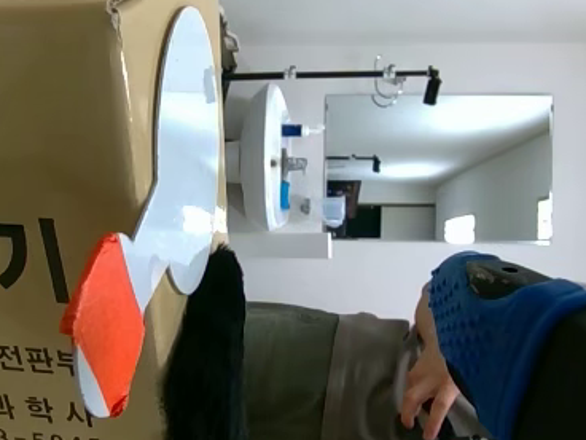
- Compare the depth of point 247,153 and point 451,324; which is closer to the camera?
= point 451,324
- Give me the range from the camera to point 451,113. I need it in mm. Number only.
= 2632
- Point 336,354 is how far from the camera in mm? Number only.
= 1083
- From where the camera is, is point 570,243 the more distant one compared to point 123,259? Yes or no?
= yes
